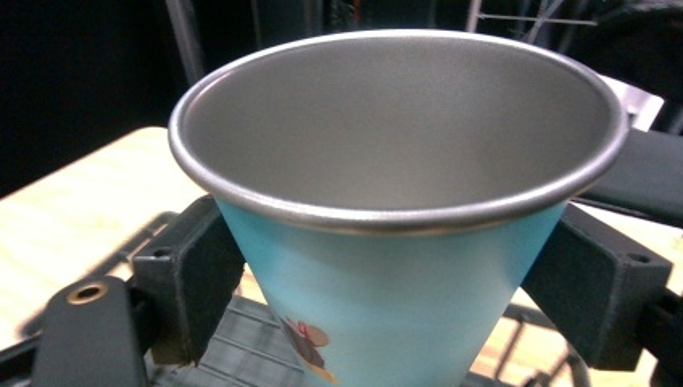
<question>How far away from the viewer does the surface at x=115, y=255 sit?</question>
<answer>Approximately 32.8 centimetres.</answer>
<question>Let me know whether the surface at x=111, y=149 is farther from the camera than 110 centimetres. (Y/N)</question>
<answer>N.</answer>
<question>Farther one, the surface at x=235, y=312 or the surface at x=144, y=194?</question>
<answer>The surface at x=144, y=194.</answer>
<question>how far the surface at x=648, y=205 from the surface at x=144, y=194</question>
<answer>Approximately 88.3 centimetres.</answer>
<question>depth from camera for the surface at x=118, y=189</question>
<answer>Approximately 41.6 centimetres.</answer>
